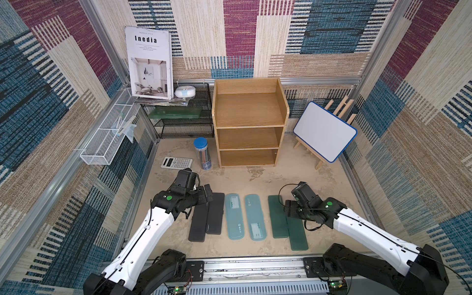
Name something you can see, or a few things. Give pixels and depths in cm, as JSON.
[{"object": "white wire basket", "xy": [100, 150], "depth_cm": 71.3}, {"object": "white board blue frame", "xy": [333, 136], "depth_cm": 89.2}, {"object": "Inedia magazine", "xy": [151, 51], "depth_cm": 77.5}, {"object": "wooden easel", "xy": [347, 104], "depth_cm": 88.4}, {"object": "white round device", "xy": [184, 91], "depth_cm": 88.7}, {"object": "black wire rack", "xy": [190, 121], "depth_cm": 118.2}]
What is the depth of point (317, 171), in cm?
105.5
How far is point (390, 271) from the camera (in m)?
0.492
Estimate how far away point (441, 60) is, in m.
0.599
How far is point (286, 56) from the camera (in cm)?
88.1
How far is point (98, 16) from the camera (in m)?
0.736
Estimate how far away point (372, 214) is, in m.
0.939
